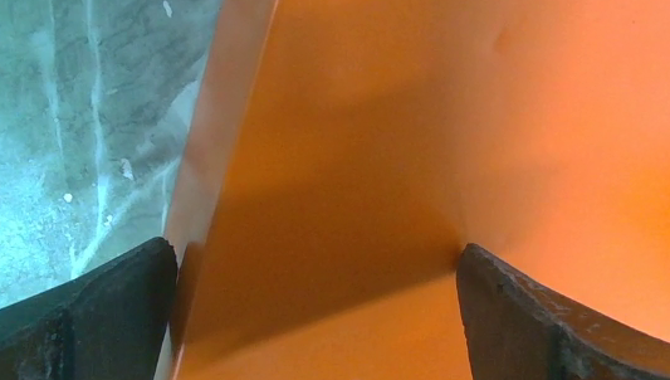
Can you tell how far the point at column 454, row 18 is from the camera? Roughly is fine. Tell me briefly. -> Estimated at 124 millimetres.
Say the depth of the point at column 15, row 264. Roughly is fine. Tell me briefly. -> Roughly 174 millimetres.
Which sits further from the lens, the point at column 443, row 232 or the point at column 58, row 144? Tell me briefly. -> It would be the point at column 58, row 144.
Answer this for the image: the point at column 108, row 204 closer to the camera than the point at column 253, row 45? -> No
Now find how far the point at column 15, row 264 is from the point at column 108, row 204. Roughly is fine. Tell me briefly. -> About 35 millimetres.
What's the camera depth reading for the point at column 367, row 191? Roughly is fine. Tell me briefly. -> Roughly 131 millimetres.
